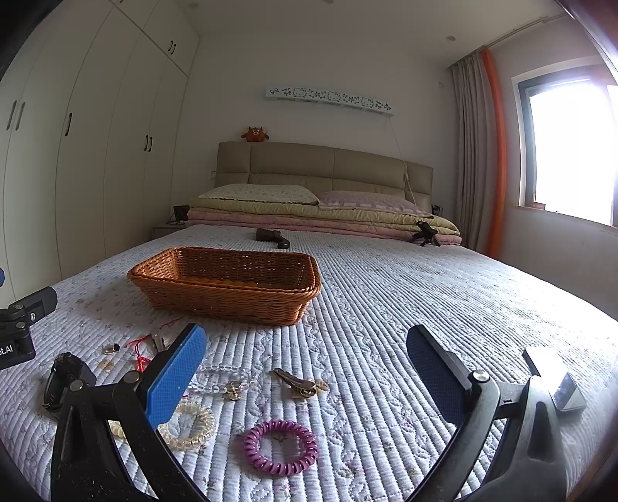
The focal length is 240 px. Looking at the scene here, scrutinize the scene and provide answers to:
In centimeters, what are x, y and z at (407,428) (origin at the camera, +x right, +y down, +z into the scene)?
(8.7, 15.0, 15.5)

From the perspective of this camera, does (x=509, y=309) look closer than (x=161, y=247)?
Yes

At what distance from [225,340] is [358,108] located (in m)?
2.192

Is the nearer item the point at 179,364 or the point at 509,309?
the point at 179,364

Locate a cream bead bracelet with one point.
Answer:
(189, 429)

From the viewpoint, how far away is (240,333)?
28.9 cm

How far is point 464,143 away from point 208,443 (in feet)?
8.841

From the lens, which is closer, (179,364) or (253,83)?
(179,364)

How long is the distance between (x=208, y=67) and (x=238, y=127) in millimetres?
829

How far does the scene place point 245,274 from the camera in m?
0.442

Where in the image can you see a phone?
(556, 377)

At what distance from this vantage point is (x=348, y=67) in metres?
1.711

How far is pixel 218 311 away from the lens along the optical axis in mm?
306

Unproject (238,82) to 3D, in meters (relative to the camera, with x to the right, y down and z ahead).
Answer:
(-0.648, -1.624, 1.698)

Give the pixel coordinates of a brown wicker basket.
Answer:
(228, 286)

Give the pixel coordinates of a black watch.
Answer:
(64, 377)

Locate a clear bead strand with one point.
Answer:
(226, 377)

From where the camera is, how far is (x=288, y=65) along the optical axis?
1685mm

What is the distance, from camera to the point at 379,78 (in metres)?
1.748

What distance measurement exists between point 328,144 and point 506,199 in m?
1.637

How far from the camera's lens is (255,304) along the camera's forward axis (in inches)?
11.46

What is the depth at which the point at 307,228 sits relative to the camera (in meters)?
1.294

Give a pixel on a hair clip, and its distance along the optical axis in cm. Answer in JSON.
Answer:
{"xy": [296, 382], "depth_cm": 20.4}
